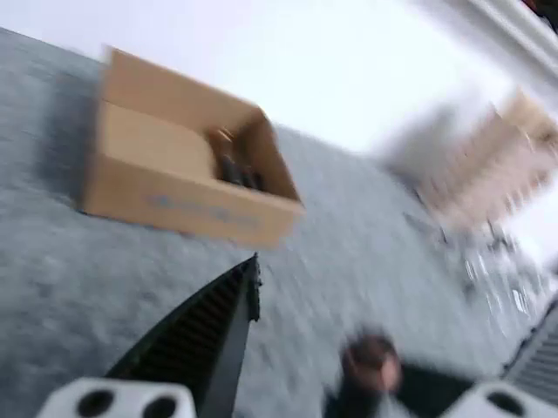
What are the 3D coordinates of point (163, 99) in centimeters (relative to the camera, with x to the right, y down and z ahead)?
(-10.9, -10.4, 37.4)

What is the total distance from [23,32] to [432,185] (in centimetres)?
57.5

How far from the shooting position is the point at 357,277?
373mm

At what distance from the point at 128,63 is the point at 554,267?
1211mm

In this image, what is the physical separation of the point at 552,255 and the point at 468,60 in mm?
756

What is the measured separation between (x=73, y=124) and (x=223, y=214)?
14.8cm

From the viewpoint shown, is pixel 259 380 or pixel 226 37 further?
pixel 226 37

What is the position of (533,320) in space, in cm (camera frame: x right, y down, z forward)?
(33.3, 14.7, 51.5)

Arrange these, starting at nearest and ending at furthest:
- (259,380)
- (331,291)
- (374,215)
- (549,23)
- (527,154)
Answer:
(259,380)
(331,291)
(374,215)
(527,154)
(549,23)

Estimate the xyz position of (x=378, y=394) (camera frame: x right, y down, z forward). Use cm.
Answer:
(3.2, 5.9, 12.7)

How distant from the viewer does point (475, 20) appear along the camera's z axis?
51.6 cm

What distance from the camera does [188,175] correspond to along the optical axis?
0.263m

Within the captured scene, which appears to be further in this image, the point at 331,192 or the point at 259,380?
the point at 331,192

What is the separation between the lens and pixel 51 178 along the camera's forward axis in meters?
0.269

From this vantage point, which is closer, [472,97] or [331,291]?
[331,291]

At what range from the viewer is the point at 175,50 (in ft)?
1.411

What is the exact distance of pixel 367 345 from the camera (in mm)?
133

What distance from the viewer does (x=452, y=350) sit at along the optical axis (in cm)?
36.9

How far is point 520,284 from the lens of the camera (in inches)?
22.33

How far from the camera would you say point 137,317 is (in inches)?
9.00

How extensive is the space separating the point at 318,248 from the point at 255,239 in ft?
0.262

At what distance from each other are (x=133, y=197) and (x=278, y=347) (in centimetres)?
14.0

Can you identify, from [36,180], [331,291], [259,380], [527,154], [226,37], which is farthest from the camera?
[527,154]
